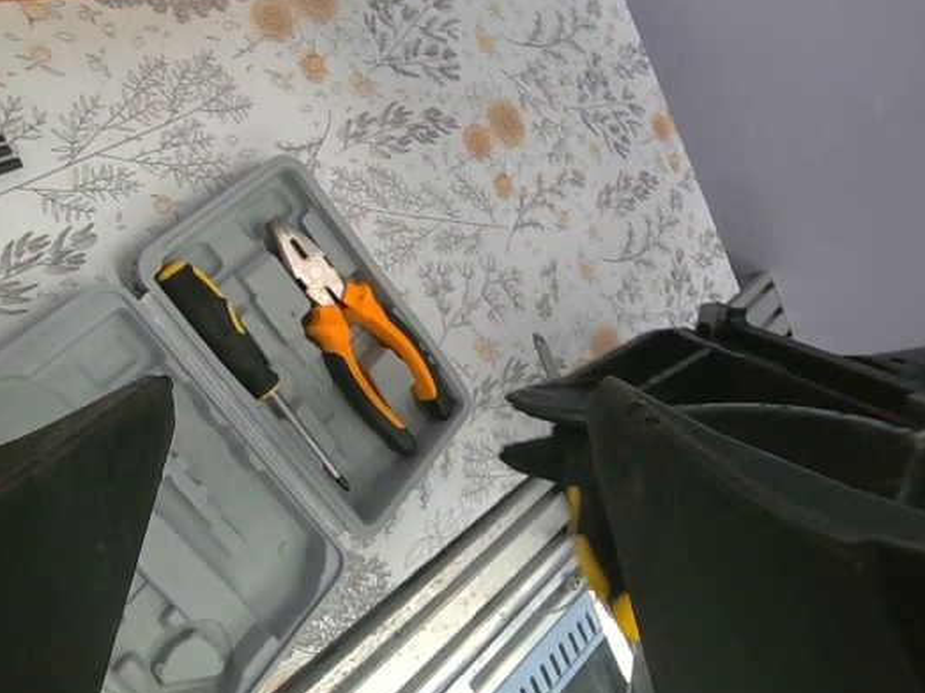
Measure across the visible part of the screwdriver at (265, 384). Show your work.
Physical size ~ 15.6 cm
Edges: (172, 264), (347, 490)
Size in pixels = sqrt((347 - 172)**2 + (490 - 264)**2) = 286 px
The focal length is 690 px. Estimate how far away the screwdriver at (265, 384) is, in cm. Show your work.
Depth = focal length * physical size / size in pixels = 690 * 15.6 / 286 = 37.6 cm
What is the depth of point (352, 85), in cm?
46.3
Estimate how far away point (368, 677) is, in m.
0.39
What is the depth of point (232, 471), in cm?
36.2
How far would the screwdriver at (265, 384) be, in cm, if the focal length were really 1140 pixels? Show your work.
Depth = focal length * physical size / size in pixels = 1140 * 15.6 / 286 = 62.2 cm
